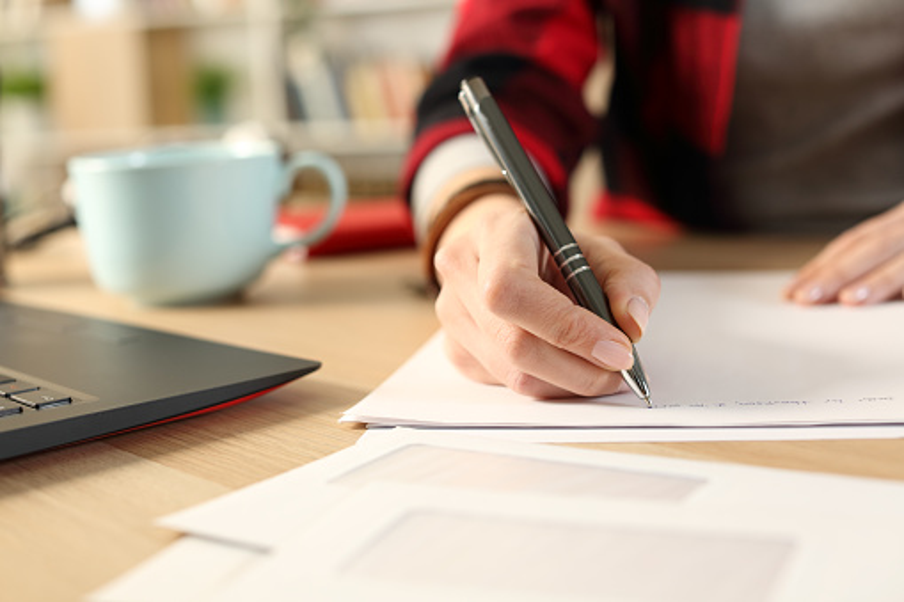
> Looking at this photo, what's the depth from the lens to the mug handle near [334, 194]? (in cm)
Its depth is about 68.1 cm.
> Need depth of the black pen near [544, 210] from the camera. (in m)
Its depth is about 0.476 m.
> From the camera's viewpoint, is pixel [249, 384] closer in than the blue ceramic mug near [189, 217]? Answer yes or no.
Yes
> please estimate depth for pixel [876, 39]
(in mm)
The depth is 734 mm.
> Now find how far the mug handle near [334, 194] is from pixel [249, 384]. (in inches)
About 9.0 in.
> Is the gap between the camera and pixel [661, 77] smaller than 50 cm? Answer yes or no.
No
